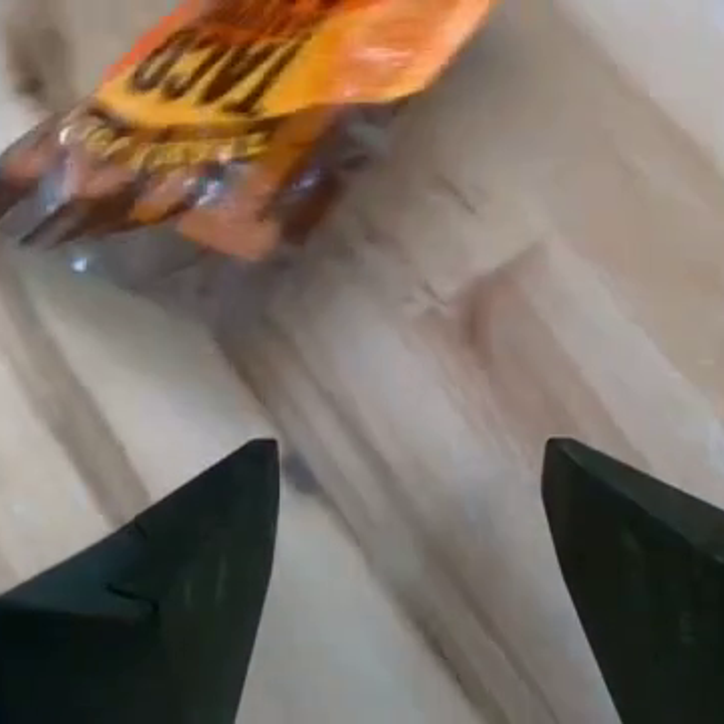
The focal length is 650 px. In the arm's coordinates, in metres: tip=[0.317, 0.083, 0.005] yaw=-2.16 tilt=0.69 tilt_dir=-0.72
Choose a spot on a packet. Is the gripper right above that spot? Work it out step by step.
Packet: pixel (214, 141)
Where the gripper would land: (401, 485)
Gap right in the picture ≈ -0.037 m
Gap up in the picture ≈ 0.059 m
Picture right, in the arm's axes = (cos(yaw), sin(yaw)) = (cos(-2.16), sin(-2.16)) = (-0.556, -0.831)
Picture up, in the arm's axes = (-sin(yaw), cos(yaw)) = (0.831, -0.556)
Move = gap right * picture right + gap up * picture up = -0.037 * (-0.556, -0.831) + 0.059 * (0.831, -0.556) = (0.070, -0.002) m
Goal = tip + move = (0.317, 0.083) + (0.070, -0.002) = (0.387, 0.081) m
Distance to move = sqrt(0.070^2 + (-0.002)^2) = 0.070 m
Lined up (within 0.02 m)? 0.070 >= 0.02, so no
